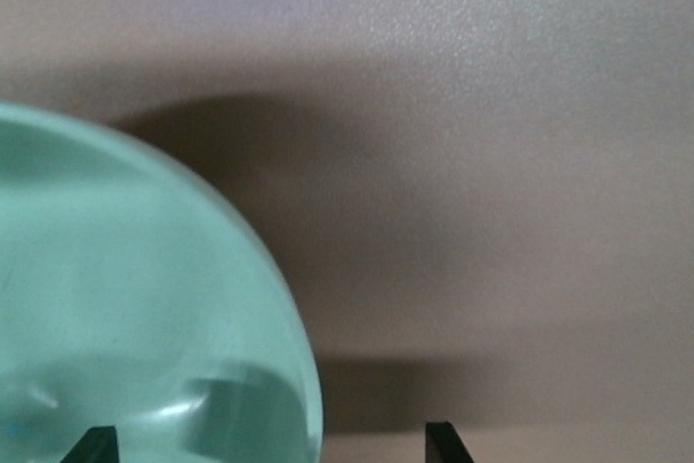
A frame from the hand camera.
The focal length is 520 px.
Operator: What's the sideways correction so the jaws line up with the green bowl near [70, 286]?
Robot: Left by 0.062 m.
